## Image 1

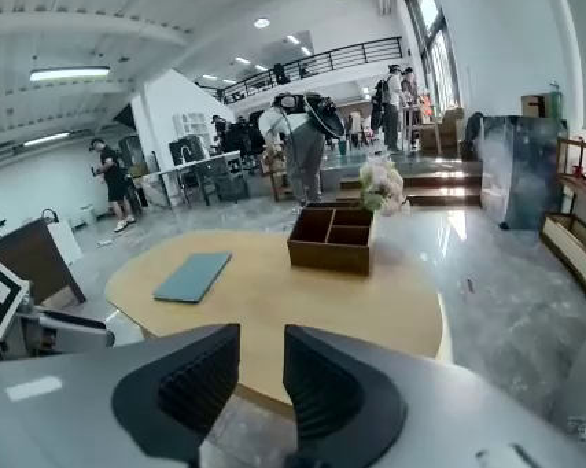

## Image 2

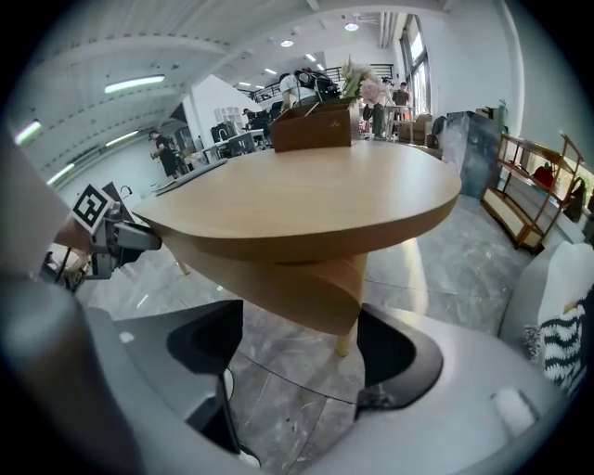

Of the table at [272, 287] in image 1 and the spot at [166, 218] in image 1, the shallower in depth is the table at [272, 287] in image 1.
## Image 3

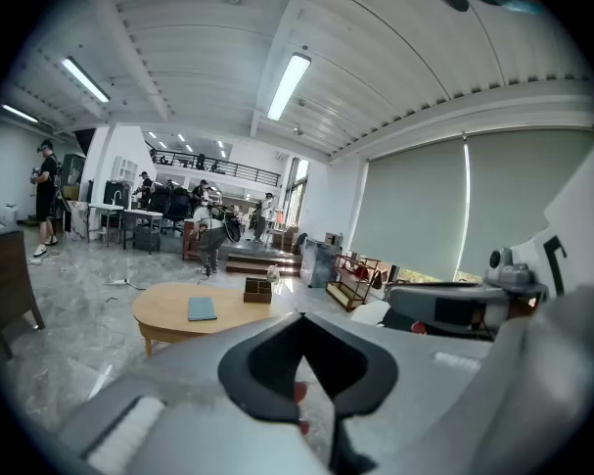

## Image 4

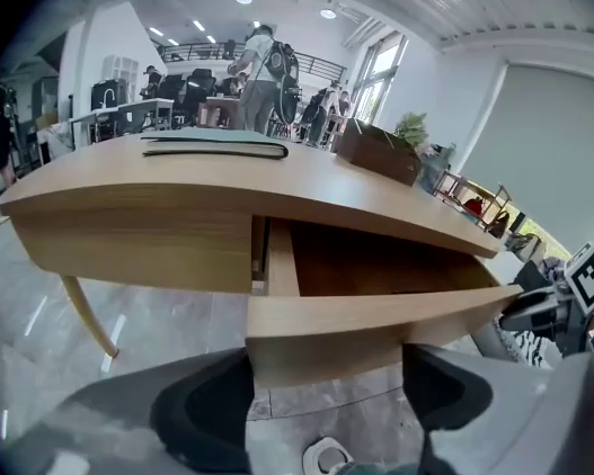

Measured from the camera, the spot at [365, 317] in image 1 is 13.6 in away.
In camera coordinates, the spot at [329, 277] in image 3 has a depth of 99.2 in.
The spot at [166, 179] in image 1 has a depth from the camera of 144.6 in.
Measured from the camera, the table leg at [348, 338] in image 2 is 9.6 in away.
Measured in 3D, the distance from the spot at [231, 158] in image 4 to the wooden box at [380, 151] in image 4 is 13.7 in.
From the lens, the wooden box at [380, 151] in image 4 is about 14.0 in away.
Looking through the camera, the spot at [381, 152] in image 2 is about 6.4 in away.
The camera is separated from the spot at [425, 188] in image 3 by 59.8 in.
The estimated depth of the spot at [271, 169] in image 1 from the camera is 100.4 in.
